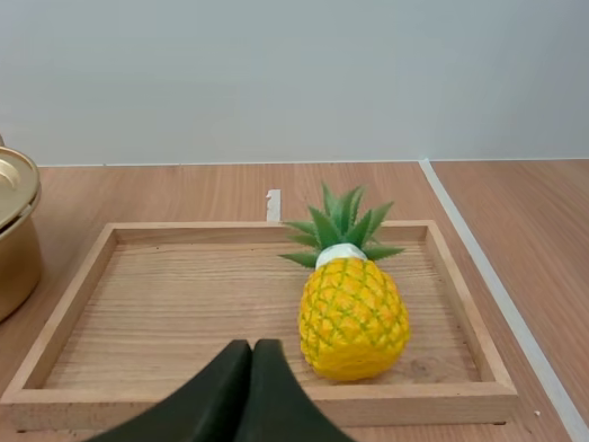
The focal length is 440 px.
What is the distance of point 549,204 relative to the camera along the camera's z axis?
0.41m

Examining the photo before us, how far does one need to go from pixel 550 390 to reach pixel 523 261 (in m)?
0.12

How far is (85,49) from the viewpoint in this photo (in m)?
0.41

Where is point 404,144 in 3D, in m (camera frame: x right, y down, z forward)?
(0.120, -0.082, 0.475)

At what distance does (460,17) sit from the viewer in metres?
0.40

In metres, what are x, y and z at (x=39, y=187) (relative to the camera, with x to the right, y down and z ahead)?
(-0.172, -0.022, 0.297)

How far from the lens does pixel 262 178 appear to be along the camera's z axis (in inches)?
17.89

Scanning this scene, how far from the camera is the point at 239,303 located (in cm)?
29.2

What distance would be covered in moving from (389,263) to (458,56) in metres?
0.23

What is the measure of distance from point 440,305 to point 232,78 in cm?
28.8

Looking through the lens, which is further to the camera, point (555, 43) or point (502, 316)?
point (555, 43)

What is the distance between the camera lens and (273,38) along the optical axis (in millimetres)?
409

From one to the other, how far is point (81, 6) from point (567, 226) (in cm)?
46.8

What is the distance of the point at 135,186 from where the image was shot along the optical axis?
44.5 cm

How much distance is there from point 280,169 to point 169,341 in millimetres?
250

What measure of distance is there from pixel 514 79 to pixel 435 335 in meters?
0.30

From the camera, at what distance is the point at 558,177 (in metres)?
0.45

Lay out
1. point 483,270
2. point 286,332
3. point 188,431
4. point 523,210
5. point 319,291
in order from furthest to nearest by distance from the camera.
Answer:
point 523,210
point 483,270
point 286,332
point 319,291
point 188,431

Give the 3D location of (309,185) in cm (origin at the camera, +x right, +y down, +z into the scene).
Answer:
(1.5, -3.5, 44.2)

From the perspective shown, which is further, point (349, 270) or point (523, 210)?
point (523, 210)

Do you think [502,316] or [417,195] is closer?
[502,316]

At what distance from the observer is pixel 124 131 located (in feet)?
1.51

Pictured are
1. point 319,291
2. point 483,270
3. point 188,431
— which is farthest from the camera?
point 483,270
